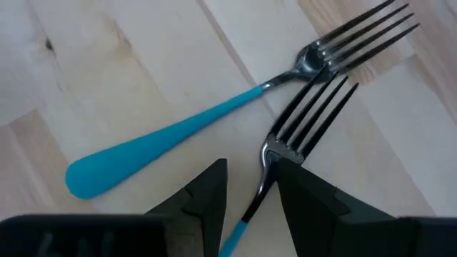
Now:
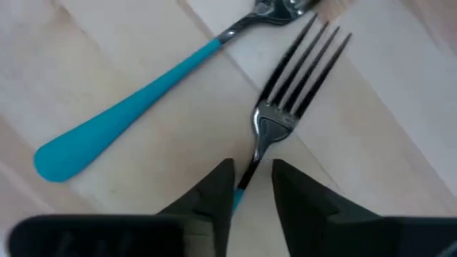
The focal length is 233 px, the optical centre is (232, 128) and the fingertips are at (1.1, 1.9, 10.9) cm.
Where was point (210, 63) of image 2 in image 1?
[248, 108]
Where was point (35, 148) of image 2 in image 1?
[70, 162]
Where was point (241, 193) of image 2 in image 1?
[244, 226]
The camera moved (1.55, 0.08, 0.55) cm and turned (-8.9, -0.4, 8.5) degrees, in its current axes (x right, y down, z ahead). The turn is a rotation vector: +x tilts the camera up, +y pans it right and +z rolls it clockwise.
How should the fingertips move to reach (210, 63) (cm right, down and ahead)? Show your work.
Match in image 1: (248, 108)
Lens distortion: small
Corrected for the turn = (248, 108) rotated by (8.9, 0.4, -8.5) degrees = (244, 69)
Disparity in x = 244 − 210 = 34 px
Pixels from centre = 244 − 232 = 12 px
Depth = (focal length × move right − pixels from centre × move ahead) / disparity = (233 × 1.55 − 12 × 0.55) / 34 = (361.15 − 6.6) / 34 = 354.55 / 34 = 10.4 cm
Right of the camera = (x − centre x) × depth / focal length = (210 − 232) × 10.4 / 233 = -1.0 cm
Down from the camera = (y − centre y) × depth / focal length = (63 − 128) × 10.4 / 233 = -2.9 cm
From the fingertips = (right, down, depth) − fingertips = (-1.0, -2.9, 10.4) − (1.1, 1.9, 10.9) = (-2.1, -4.8, -0.5) cm
Between the fingers? no
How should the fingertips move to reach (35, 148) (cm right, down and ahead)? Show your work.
Match in image 1: (70, 162)
Lens distortion: small
Corrected for the turn = (70, 162) rotated by (8.9, 0.4, -8.5) degrees = (79, 148)
Disparity in x = 79 − 35 = 44 px
Pixels from centre = 79 − 232 = -153 px
Depth = (focal length × move right − pixels from centre × move ahead) / disparity = (233 × 1.55 − (-153) × 0.55) / 44 = (361.15 − (-84.15)) / 44 = 445.3 / 44 = 10.1 cm
Right of the camera ≈ -8.7 cm
Down from the camera ≈ 0.9 cm
From the fingertips = (right, down, depth) − fingertips = (-8.7, 0.9, 10.1) − (1.1, 1.9, 10.9) = (-9.8, -1.0, -0.8) cm
Between the fingers? no
